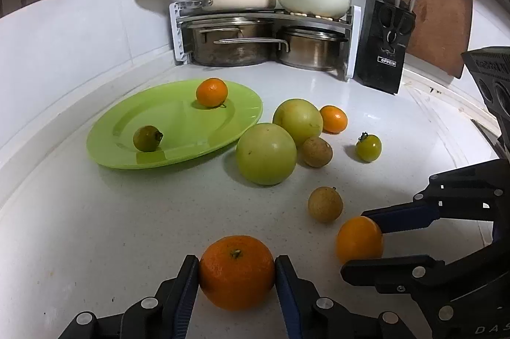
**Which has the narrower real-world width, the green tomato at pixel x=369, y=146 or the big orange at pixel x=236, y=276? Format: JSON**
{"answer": "green tomato"}

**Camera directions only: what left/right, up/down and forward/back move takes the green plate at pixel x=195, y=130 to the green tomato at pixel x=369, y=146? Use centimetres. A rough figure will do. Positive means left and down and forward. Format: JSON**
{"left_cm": -18, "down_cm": 3, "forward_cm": -5}

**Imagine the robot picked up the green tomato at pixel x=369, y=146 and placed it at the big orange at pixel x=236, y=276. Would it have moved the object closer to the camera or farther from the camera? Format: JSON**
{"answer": "closer"}

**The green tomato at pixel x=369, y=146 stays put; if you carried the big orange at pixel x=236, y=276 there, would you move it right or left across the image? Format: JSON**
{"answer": "right"}

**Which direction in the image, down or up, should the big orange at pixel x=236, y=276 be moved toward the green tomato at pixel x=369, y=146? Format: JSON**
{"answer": "up"}

